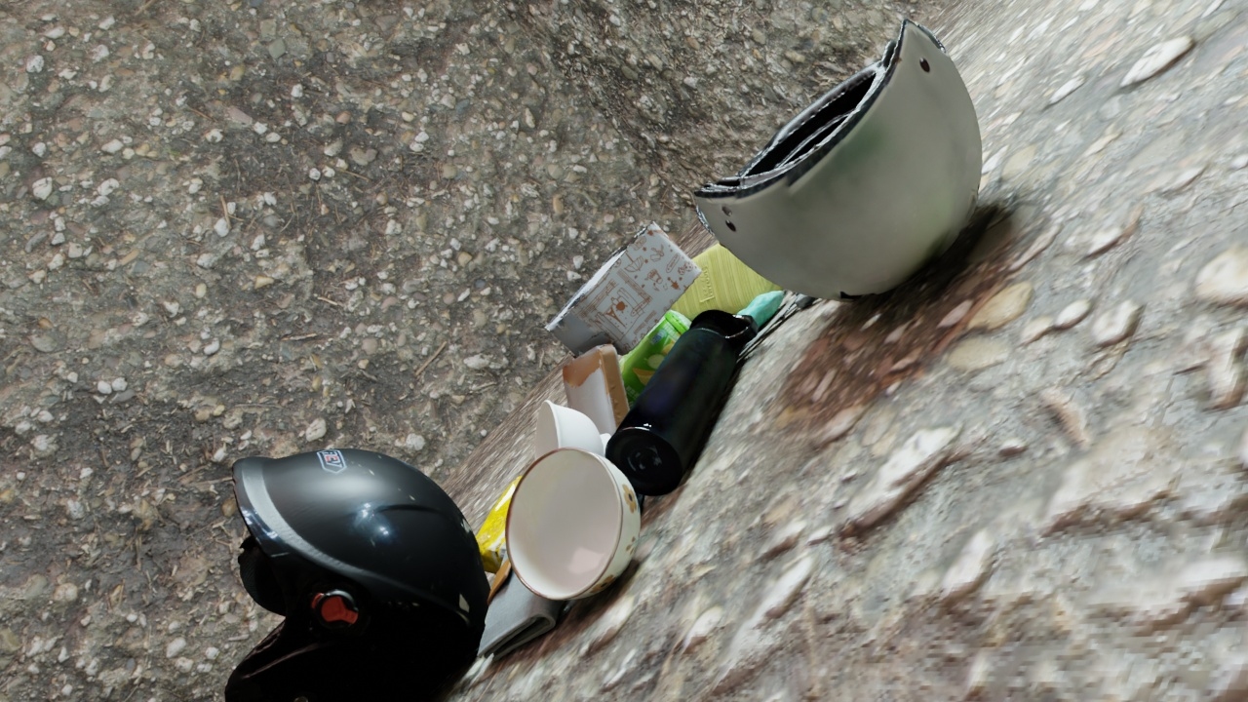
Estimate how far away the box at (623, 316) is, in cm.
98.3
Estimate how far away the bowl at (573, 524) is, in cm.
68.7
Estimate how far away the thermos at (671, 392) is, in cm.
82.6
